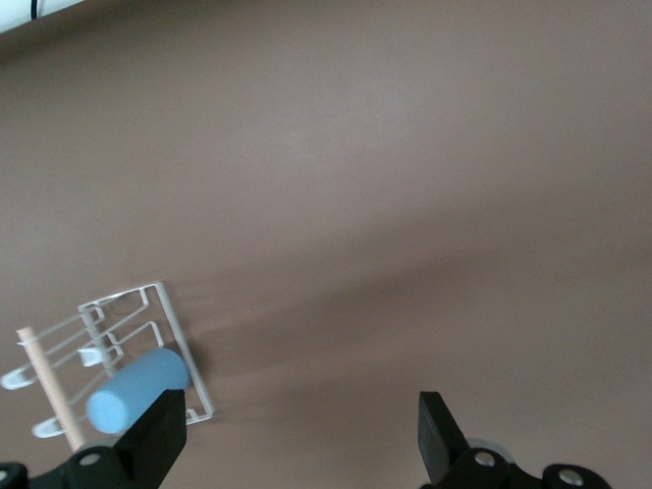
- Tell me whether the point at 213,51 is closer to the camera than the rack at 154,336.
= Yes
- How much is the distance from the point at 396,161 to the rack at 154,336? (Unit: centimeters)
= 43.8
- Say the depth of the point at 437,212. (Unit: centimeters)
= 52.6
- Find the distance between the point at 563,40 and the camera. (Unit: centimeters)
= 47.5
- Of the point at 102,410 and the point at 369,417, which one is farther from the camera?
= point at 369,417
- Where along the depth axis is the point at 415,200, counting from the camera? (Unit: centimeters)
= 52.5
